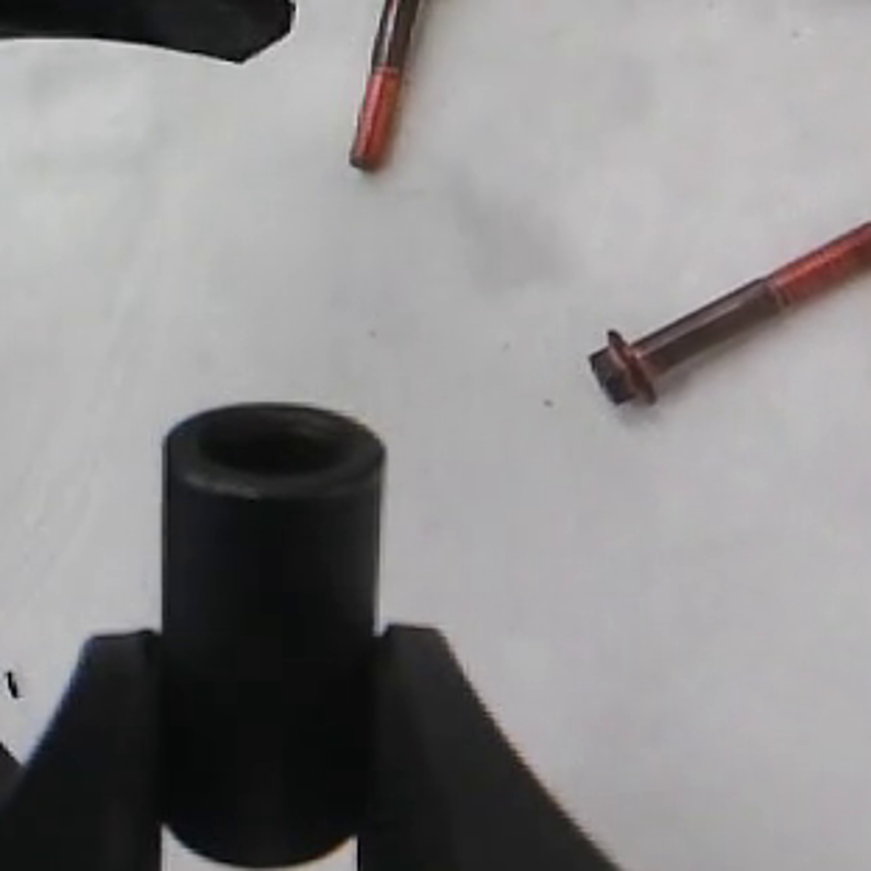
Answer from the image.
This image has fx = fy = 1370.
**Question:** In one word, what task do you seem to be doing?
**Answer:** Gripping

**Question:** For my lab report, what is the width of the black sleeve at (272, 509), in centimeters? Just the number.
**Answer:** 1.7

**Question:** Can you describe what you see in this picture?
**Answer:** A black hollow cylinder sits between two dark gripper fingers above a pale surface, where two partly visible bolts with red ends are lying.

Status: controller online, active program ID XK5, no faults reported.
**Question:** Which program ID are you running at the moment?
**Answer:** Program XK5

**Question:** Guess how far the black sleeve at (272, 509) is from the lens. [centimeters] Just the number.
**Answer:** 10.1

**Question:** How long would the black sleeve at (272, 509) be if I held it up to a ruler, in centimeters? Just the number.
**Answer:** 3.7

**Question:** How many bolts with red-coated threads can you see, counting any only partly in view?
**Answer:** Two bolts

